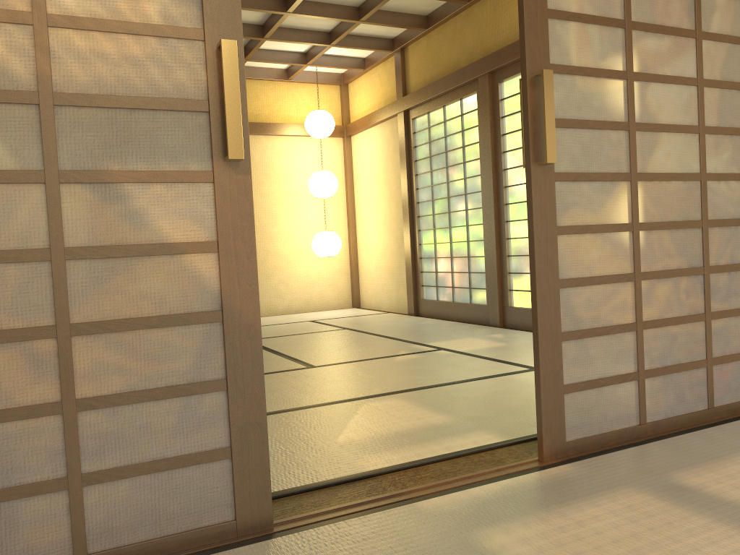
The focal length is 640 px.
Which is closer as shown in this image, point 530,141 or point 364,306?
point 530,141

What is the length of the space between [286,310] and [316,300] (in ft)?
1.38

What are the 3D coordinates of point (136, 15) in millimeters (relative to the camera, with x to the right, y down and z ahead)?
(-573, -642, 1570)

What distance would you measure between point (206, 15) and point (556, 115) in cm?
117

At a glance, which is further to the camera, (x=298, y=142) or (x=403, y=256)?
(x=298, y=142)

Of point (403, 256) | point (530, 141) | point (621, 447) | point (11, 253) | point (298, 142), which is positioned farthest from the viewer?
point (298, 142)

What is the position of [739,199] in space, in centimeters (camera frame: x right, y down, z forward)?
(148, -31, 257)

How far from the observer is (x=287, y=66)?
7.84 metres

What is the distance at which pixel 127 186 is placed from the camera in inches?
61.6

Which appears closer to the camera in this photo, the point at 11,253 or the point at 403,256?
the point at 11,253

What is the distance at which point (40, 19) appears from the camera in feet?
4.83

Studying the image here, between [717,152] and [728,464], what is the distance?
1.21 metres

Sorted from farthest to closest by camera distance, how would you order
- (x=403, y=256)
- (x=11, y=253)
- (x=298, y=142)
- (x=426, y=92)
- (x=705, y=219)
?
1. (x=298, y=142)
2. (x=403, y=256)
3. (x=426, y=92)
4. (x=705, y=219)
5. (x=11, y=253)

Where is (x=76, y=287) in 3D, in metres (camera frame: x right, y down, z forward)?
(-0.70, 0.02, 1.52)

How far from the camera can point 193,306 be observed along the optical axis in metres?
1.64

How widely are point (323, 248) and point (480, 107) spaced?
2654 millimetres

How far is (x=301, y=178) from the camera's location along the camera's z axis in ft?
26.6

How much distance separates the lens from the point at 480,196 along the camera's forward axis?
5.92 metres

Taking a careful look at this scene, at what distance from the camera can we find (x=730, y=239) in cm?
255

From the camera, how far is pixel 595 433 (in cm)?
225

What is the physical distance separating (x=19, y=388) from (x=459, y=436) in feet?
5.13

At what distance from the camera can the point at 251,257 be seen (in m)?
1.69

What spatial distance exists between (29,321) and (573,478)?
62.4 inches
